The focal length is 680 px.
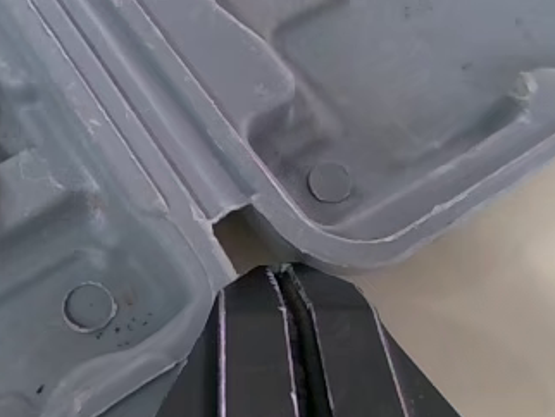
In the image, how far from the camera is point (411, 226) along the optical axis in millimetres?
103

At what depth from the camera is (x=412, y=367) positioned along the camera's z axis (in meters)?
0.071

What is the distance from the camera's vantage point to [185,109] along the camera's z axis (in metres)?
0.106

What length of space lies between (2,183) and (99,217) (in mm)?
17

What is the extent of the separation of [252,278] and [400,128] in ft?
0.180

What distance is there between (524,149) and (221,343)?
0.208 ft

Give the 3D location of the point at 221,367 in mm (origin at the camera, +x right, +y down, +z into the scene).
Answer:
(-6, 16, 67)

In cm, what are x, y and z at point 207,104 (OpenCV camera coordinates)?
(-1.1, -1.6, 10.6)

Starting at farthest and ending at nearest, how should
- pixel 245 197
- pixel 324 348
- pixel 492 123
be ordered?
pixel 492 123, pixel 245 197, pixel 324 348

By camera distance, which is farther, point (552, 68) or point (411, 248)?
point (552, 68)

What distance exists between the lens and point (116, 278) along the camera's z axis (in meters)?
0.112

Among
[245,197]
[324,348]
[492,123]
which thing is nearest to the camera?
[324,348]

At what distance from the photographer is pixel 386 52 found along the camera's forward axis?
136 mm

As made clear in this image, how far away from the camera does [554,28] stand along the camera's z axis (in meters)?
0.141

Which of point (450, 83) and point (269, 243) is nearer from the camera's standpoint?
point (269, 243)

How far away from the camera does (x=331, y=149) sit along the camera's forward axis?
0.125 meters

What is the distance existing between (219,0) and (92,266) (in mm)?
58

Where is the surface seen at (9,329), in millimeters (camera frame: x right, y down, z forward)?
(-45, 21, 109)

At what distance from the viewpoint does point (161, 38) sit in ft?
0.362

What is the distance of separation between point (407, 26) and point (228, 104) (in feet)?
0.150

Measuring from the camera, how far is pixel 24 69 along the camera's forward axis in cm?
11.3

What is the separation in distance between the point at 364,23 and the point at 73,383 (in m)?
0.089

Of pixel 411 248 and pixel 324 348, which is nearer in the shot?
pixel 324 348
